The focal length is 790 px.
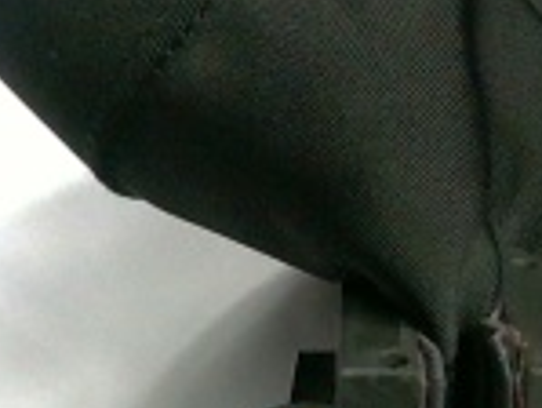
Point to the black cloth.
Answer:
(358,81)

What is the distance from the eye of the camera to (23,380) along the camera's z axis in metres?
0.17

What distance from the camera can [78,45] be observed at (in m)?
0.09

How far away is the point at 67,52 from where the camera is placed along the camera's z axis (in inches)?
3.71

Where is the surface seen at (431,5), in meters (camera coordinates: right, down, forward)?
(0.020, -0.024, 0.097)

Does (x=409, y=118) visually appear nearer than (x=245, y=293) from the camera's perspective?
Yes

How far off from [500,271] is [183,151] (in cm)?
4.2

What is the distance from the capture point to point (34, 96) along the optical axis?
0.10m

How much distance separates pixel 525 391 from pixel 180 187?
48 mm

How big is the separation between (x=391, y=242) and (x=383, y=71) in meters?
0.02

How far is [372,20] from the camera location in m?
0.09

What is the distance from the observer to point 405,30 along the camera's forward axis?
0.310 feet

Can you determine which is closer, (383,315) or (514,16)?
(383,315)

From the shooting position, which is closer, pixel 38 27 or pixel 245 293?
pixel 38 27

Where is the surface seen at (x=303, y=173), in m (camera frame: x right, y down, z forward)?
(0.004, -0.003, 0.090)

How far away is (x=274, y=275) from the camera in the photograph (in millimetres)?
197

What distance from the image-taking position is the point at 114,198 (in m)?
0.20
